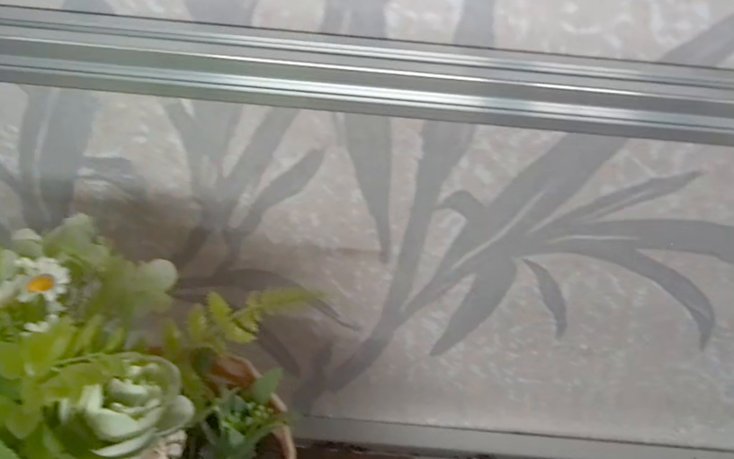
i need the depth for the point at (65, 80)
0.383 m

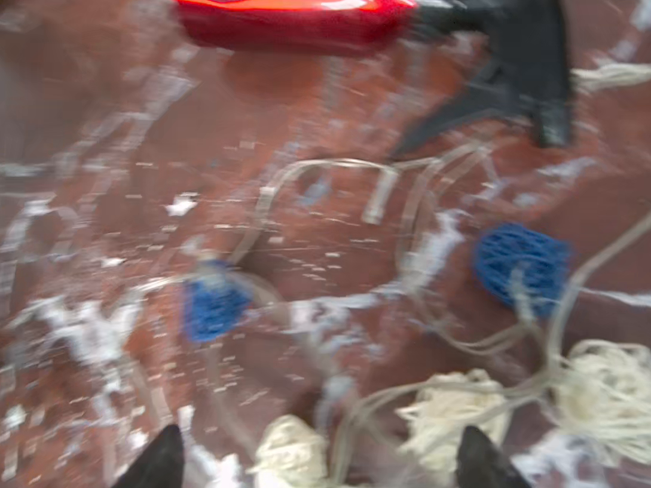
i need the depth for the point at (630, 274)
0.159 m

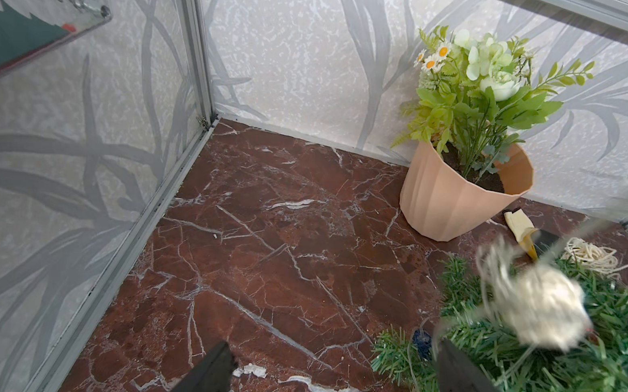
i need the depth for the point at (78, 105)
0.373 m

